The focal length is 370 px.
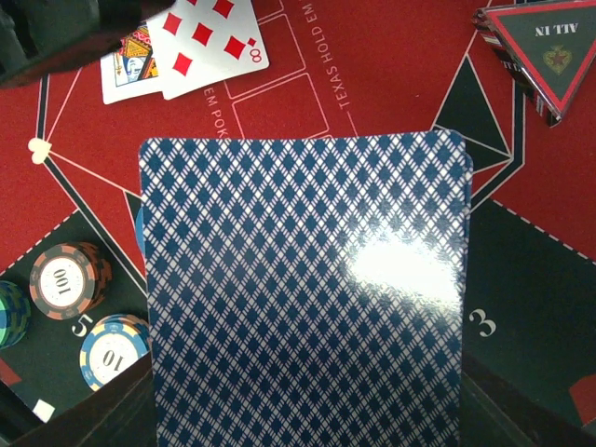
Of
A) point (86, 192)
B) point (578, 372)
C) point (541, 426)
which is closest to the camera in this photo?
point (541, 426)

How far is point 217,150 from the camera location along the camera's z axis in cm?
6.7

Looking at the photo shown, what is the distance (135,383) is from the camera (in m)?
0.07

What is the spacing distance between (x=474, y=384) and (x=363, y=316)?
0.077ft

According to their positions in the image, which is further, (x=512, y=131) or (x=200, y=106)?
(x=200, y=106)

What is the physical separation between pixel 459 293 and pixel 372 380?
24 mm

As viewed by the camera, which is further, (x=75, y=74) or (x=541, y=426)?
(x=75, y=74)

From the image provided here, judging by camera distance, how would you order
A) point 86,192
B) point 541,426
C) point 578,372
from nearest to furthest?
point 541,426 < point 578,372 < point 86,192

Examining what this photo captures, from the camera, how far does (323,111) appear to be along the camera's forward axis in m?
0.20

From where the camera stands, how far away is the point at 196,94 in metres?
0.21

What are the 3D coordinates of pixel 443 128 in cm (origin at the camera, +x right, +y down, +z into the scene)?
(7.7, -5.0, 18.6)

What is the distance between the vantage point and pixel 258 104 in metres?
0.20

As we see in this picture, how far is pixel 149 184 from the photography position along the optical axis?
0.222ft

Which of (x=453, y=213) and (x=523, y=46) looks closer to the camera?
(x=453, y=213)

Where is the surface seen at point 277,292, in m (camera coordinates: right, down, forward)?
(-0.003, 0.013, 0.070)

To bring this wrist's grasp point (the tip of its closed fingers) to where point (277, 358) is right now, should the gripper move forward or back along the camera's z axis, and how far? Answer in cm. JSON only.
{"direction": "back", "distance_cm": 2.4}

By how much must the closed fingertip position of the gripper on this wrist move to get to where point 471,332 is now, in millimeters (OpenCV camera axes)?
(85, 20, 83)

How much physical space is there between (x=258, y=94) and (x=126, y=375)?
0.546 ft

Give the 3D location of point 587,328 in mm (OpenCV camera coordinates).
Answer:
(139, 49, 171)

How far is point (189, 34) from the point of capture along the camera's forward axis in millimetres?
205

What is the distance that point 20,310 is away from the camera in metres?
0.21

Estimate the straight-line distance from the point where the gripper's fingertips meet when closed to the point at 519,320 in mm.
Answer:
134

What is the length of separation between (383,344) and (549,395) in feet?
0.52

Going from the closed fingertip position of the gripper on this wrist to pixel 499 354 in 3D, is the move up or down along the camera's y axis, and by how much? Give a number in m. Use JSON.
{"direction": "down", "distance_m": 0.030}

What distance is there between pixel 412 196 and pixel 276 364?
0.04 m

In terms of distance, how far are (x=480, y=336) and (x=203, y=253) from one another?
0.530ft

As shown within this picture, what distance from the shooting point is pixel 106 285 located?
203mm
